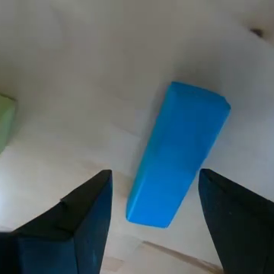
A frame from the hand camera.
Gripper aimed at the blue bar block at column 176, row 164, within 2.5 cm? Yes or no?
Yes.
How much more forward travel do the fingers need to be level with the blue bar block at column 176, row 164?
Around 0.5 cm.
